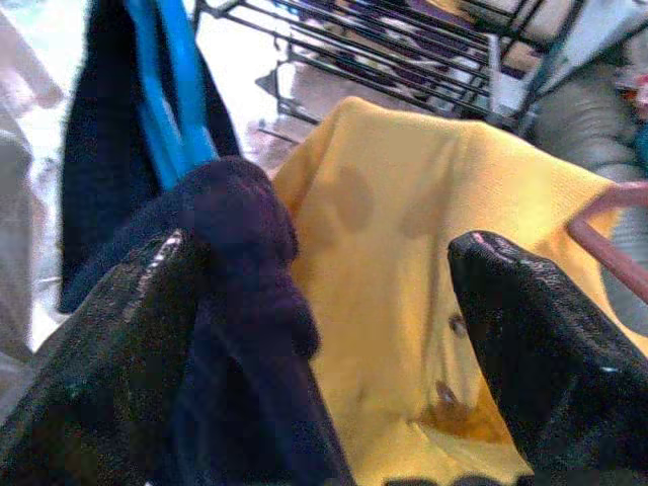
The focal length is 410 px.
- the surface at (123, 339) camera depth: 63 millimeters
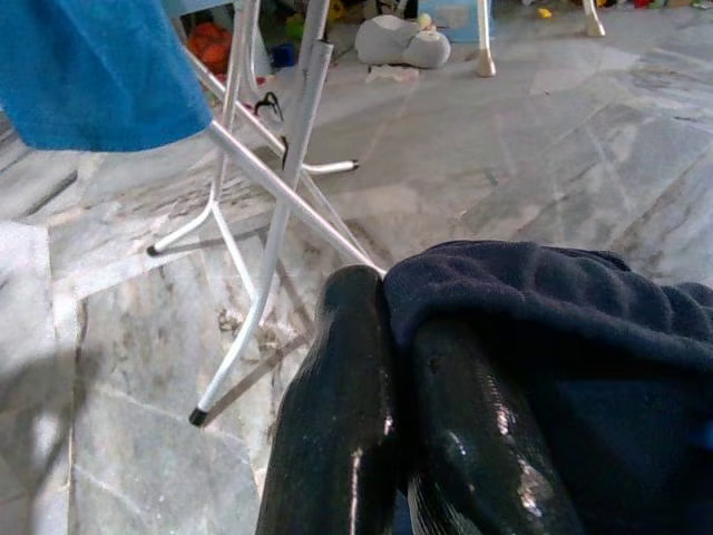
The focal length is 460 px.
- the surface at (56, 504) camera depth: 760 millimeters
